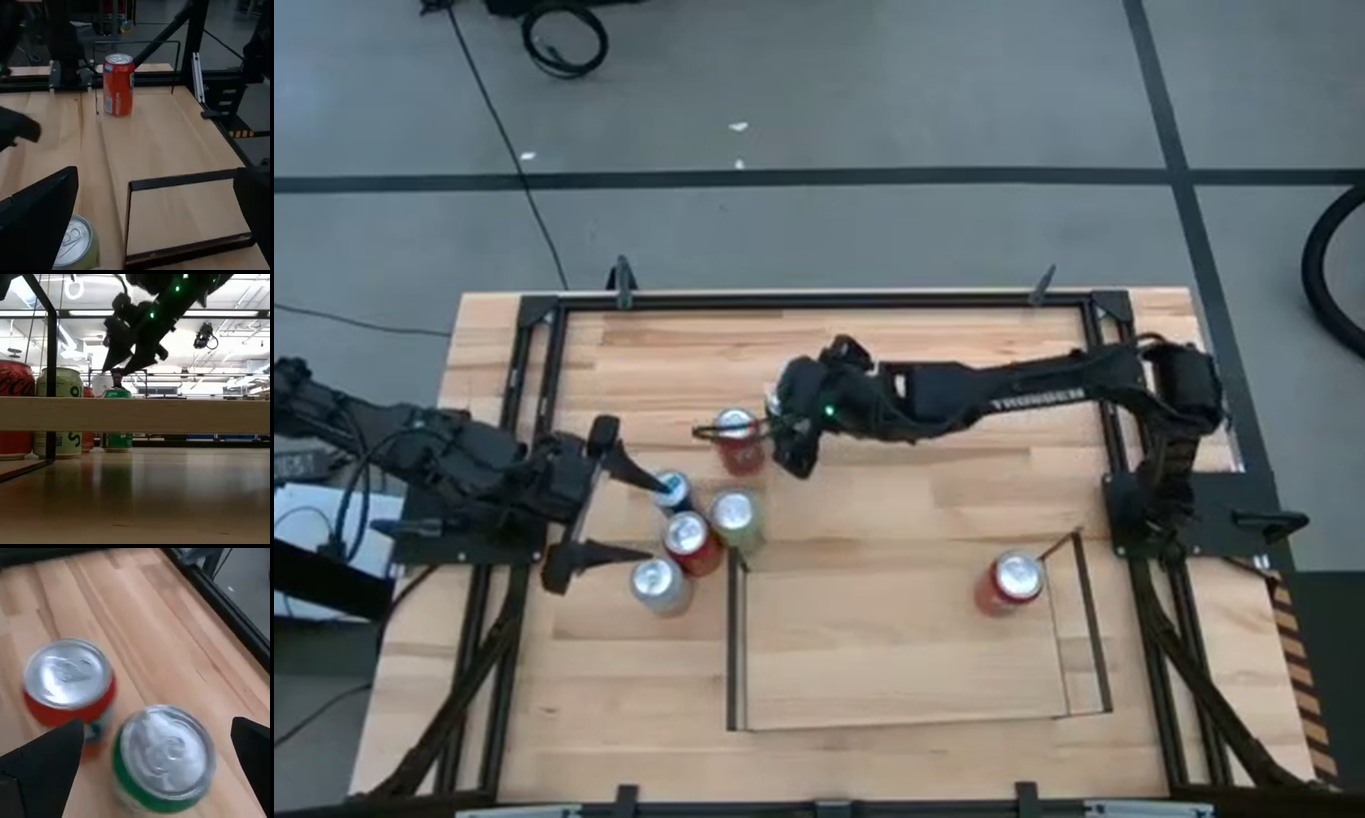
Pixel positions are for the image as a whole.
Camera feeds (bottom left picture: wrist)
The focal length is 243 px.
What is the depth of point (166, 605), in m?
0.378
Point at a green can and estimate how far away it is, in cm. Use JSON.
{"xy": [160, 759], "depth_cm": 13.4}
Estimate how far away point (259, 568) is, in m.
1.961
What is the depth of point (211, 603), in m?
0.390
